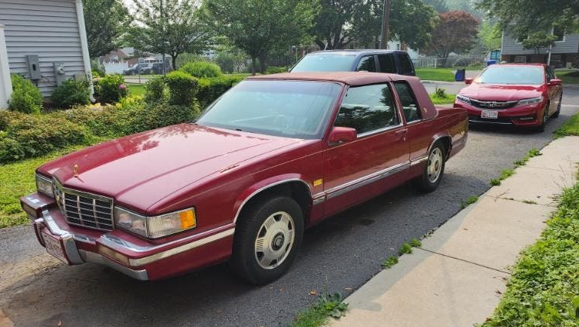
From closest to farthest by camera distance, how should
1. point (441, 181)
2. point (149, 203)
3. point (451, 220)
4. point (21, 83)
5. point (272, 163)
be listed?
1. point (149, 203)
2. point (272, 163)
3. point (451, 220)
4. point (441, 181)
5. point (21, 83)

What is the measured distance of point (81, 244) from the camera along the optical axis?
2.89 meters

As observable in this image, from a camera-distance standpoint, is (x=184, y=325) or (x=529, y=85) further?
(x=529, y=85)

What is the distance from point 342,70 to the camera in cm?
891

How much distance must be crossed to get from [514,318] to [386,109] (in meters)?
2.47

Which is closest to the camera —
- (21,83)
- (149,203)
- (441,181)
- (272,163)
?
(149,203)

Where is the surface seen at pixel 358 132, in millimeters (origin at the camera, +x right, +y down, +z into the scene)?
(664, -294, 4201)

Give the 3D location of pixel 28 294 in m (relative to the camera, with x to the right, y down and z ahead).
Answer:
(-2.03, 1.02, 3.40)

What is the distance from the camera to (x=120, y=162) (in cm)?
334

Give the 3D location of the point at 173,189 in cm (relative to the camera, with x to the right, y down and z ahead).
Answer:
(-74, 17, 281)

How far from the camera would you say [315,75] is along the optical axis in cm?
459

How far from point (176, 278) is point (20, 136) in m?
5.46

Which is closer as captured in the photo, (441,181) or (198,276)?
(198,276)

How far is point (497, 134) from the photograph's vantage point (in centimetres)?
979

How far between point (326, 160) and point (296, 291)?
112cm

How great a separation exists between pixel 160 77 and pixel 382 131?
8.23 meters

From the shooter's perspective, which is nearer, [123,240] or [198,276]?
[123,240]

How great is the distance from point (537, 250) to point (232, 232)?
8.92ft

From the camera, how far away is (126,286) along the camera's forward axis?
351 cm

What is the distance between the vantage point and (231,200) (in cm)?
301

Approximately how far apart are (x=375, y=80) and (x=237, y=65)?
1664 inches

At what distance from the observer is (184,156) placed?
11.0 ft

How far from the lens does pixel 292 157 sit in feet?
11.4
